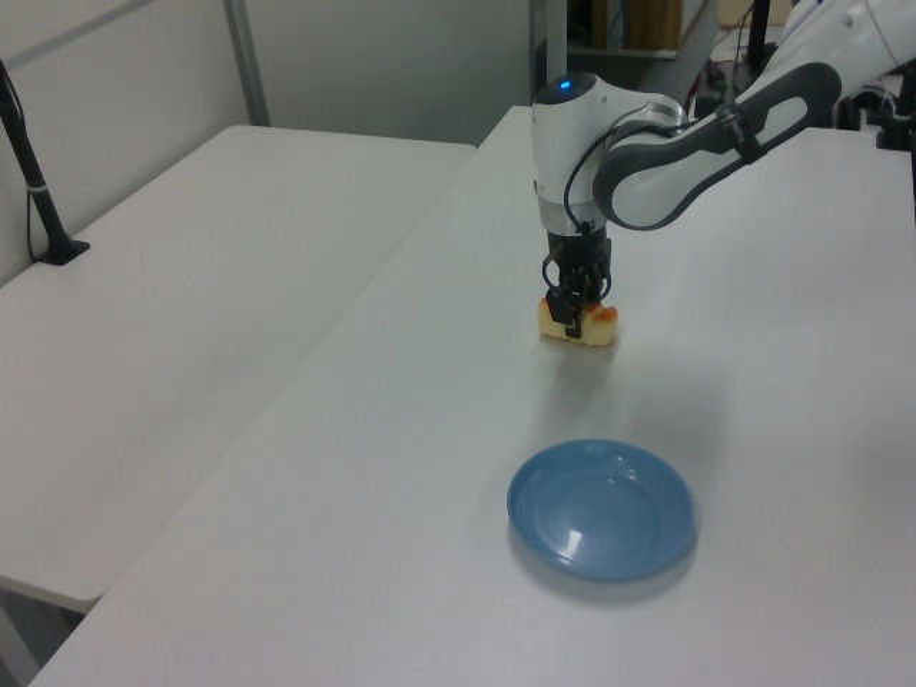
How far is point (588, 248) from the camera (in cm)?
108.3
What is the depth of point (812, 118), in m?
0.852
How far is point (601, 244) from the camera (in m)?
1.094
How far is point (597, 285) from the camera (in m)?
1.193
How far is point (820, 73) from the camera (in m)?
0.827
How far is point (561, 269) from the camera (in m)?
1.114
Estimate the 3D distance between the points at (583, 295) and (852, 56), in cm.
42.9
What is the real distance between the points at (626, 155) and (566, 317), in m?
0.278
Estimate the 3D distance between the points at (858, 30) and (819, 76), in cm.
5.4
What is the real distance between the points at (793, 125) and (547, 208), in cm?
30.0
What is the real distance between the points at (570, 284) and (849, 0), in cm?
44.5
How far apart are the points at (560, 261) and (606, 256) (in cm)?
10.5
